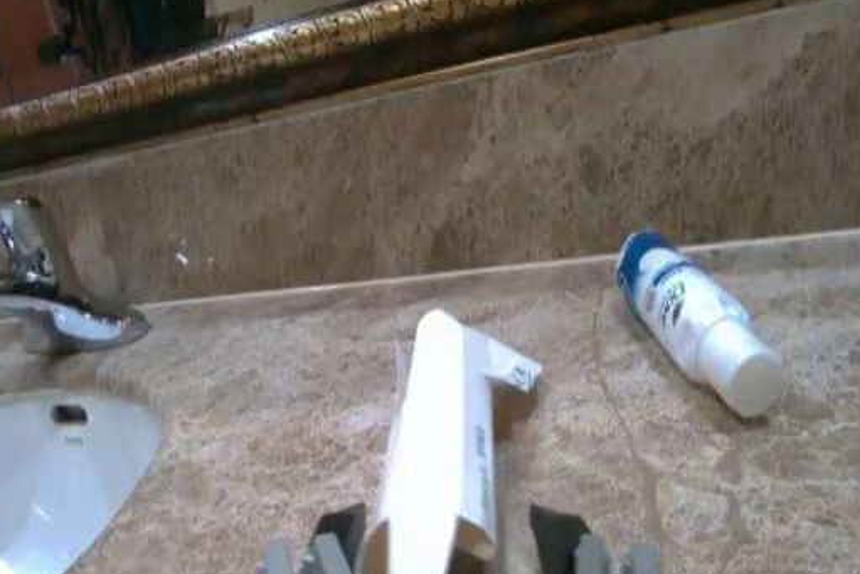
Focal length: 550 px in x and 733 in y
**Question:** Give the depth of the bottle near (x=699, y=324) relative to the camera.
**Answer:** 27.8 centimetres.

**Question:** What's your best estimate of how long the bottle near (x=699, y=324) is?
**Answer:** 12.5 centimetres.

